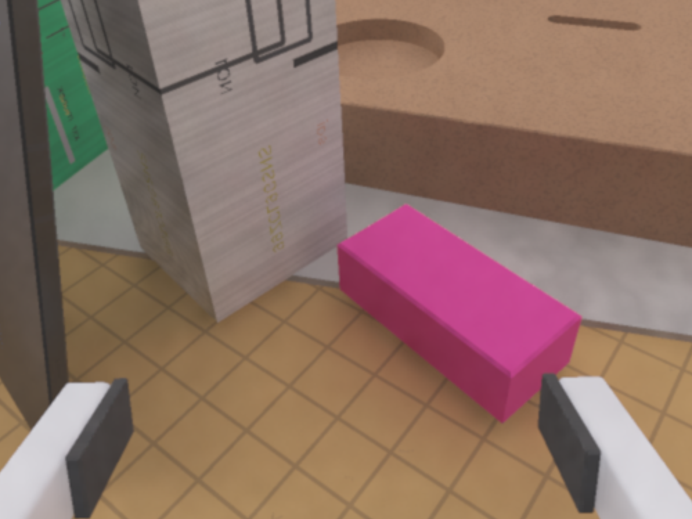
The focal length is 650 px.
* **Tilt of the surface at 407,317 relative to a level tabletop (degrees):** 90
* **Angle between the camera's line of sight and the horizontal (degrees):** 43
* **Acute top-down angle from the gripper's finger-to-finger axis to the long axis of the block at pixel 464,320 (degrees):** 50
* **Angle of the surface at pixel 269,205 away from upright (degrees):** 0
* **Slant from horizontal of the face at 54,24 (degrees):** 90
